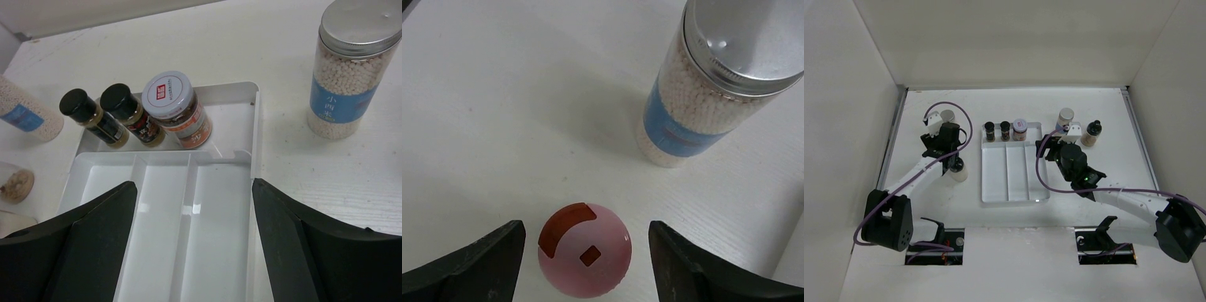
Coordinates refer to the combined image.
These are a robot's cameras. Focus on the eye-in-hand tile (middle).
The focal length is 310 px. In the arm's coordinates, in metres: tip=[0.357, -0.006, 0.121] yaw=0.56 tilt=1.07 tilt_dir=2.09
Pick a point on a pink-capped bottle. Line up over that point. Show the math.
Pink-capped bottle: at (584, 250)
Going straight down, the gripper lands at: (585, 228)
Gap right in the image ≈ -0.001 m
Gap up in the image ≈ -0.010 m
Image right, in the arm's axes = (cos(yaw), sin(yaw)) = (cos(0.56), sin(0.56)) = (0.847, 0.531)
Image up, in the arm's axes = (-sin(yaw), cos(yaw)) = (-0.531, 0.847)
Move = gap right * image right + gap up * image up = -0.001 * (0.847, 0.531) + (-0.010) * (-0.531, 0.847) = (0.004, -0.009) m
Target = tip + move = (0.357, -0.006) + (0.004, -0.009) = (0.361, -0.015) m
Distance to move = sqrt(0.004^2 + (-0.009)^2) = 0.010 m
Already lined up (within 0.02 m)? 0.010 < 0.02, so yes
